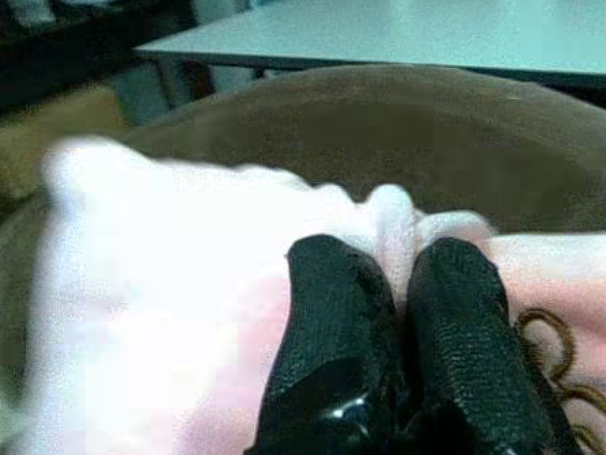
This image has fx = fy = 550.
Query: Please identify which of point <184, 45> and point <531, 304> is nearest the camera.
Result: Point <531, 304>.
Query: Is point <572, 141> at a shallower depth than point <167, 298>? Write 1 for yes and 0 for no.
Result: 0
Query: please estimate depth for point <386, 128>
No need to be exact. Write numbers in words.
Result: Fifty-four centimetres.
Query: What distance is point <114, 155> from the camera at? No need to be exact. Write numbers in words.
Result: Sixteen centimetres.
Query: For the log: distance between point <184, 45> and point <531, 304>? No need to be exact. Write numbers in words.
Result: Ninety-five centimetres.
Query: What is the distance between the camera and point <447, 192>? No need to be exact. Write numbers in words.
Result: Forty-eight centimetres.
